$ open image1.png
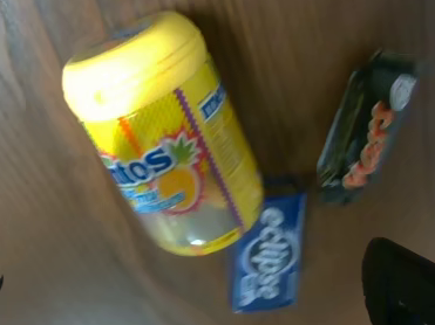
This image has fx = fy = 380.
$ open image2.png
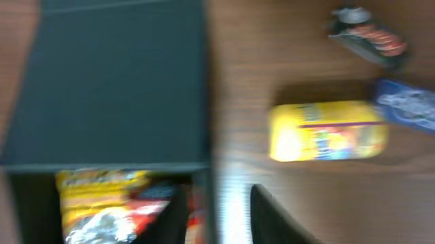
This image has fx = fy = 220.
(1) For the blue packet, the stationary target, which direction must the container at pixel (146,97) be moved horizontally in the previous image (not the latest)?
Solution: right
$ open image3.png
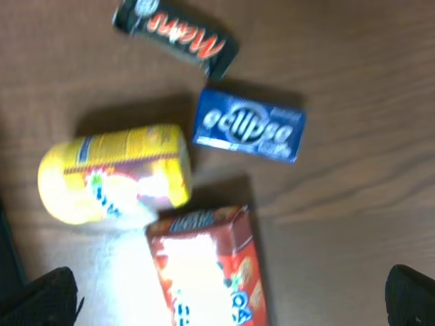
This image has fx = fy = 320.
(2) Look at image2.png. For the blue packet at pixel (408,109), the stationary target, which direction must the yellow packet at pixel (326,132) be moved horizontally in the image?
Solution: right
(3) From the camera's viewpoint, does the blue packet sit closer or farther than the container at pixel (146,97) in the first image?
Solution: farther
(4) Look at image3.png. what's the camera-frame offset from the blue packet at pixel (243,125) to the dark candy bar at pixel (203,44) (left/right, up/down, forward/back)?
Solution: 2.7 centimeters left, then 5.5 centimeters up, then 0.7 centimeters back
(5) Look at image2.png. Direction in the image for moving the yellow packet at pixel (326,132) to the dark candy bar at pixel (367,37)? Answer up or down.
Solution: up
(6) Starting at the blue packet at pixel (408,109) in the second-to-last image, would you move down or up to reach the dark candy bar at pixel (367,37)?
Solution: up
